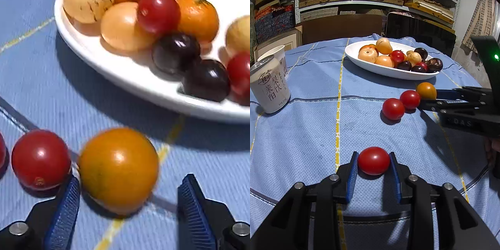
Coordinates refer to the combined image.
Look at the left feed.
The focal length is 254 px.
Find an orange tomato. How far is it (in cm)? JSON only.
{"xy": [118, 168], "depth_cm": 10.2}
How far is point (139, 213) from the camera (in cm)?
12.1
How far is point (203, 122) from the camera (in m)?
0.158
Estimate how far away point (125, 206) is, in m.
0.106
